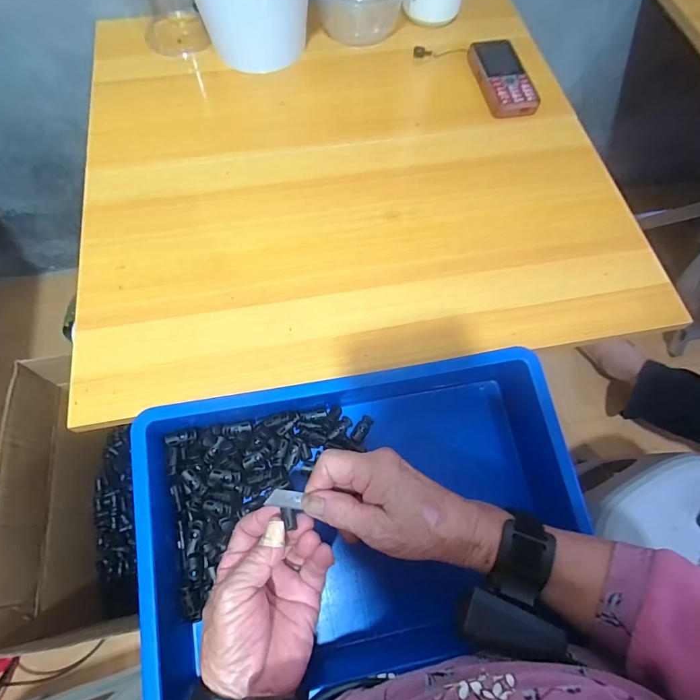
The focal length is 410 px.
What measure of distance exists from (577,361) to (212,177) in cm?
87.7

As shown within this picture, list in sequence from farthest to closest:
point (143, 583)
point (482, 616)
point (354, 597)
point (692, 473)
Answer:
point (692, 473), point (354, 597), point (143, 583), point (482, 616)

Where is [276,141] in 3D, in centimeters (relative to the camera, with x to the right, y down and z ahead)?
(-8.8, -25.0, 51.2)

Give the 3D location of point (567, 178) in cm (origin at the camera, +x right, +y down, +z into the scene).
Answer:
(25.8, -20.2, 49.7)

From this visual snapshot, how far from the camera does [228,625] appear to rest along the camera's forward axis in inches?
10.41

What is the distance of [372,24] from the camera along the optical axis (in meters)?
0.60

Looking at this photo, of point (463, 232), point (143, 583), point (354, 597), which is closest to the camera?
point (143, 583)

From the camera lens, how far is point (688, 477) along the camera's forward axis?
1.803 ft

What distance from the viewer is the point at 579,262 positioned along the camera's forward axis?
44.8cm

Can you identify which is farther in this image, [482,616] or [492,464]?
[492,464]

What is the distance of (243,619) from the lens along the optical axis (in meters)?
0.27

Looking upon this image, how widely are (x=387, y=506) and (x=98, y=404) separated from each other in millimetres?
269

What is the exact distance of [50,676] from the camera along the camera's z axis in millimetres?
681

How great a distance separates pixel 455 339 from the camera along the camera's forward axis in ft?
1.30

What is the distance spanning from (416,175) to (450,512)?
0.38 m

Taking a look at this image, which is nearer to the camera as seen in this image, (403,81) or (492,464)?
(492,464)

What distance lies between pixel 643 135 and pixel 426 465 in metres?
1.17

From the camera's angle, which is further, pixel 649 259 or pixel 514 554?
pixel 649 259

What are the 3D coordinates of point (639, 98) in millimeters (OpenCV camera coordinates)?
(746, -645, 1088)

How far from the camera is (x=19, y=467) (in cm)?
56.6

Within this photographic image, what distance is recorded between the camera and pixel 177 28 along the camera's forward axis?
59.6 cm

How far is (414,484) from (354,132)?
43.0cm

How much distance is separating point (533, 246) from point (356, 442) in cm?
28.7
